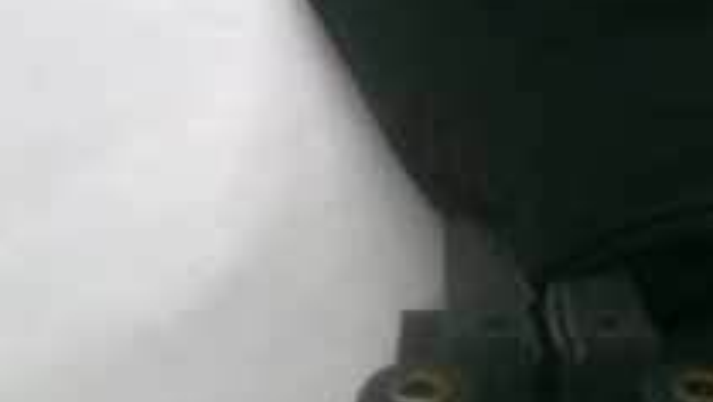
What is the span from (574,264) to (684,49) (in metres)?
0.076

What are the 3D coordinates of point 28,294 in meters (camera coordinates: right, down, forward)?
(-0.043, 0.013, 0.104)

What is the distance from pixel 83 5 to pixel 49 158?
2.8cm

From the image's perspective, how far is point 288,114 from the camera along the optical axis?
124mm

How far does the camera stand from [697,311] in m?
0.110

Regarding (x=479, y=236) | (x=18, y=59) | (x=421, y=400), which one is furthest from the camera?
(x=18, y=59)

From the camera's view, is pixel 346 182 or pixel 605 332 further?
pixel 346 182

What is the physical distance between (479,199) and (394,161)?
0.015 m

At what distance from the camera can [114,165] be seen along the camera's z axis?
114mm

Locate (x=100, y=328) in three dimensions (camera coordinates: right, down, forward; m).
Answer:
(-0.034, 0.017, 0.104)

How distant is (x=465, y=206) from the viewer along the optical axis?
0.330ft

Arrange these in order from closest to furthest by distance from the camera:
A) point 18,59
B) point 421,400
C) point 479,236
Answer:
point 421,400 → point 479,236 → point 18,59

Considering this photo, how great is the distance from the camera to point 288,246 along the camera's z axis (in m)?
0.115

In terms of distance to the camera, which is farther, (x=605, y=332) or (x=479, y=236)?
(x=479, y=236)

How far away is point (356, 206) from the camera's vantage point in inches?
4.74

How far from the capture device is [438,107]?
0.357ft

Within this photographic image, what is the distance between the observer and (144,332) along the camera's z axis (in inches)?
4.14

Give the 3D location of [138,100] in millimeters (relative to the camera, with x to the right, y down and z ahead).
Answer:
(-33, -15, 119)

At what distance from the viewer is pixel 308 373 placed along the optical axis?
108mm

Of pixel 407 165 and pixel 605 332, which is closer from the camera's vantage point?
pixel 605 332

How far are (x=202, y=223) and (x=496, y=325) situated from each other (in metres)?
0.052

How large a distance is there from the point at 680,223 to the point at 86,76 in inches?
3.71
